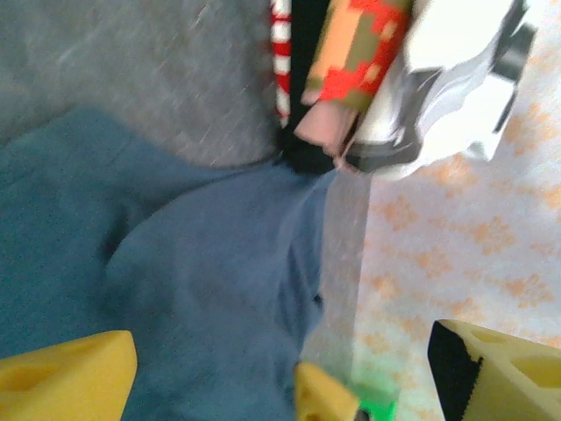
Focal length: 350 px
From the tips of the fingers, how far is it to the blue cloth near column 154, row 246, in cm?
9.1
